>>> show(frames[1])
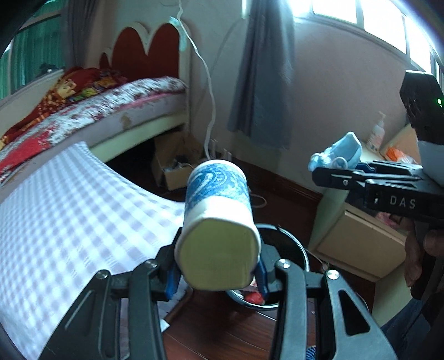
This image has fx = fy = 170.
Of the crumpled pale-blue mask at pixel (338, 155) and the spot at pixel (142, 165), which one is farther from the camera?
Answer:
The more distant is the spot at pixel (142, 165).
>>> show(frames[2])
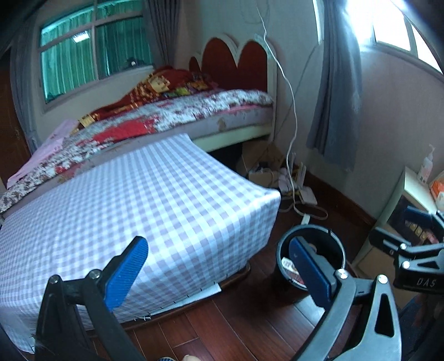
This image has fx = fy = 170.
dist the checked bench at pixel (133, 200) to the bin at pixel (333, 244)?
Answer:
Roughly 62.9 centimetres.
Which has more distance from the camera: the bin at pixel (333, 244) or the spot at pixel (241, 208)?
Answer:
The more distant is the bin at pixel (333, 244).
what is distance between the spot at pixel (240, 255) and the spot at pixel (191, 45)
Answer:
It's about 228.5 centimetres.
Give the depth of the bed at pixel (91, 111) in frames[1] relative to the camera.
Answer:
It's 49.7 centimetres away.
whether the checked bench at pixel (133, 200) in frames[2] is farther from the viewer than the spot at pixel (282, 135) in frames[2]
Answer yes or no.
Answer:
no
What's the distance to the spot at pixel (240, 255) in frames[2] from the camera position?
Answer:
It's about 42.1 centimetres away.
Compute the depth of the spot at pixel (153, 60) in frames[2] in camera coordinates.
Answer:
It's 154.4 centimetres away.
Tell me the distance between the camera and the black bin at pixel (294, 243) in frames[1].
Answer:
Looks like 41.5 centimetres.
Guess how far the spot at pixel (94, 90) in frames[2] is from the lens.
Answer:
Around 135.9 centimetres.
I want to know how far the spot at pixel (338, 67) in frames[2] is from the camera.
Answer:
The spot at pixel (338, 67) in frames[2] sits about 45.4 centimetres away.
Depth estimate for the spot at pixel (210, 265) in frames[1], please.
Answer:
I'd estimate 8.2 centimetres.
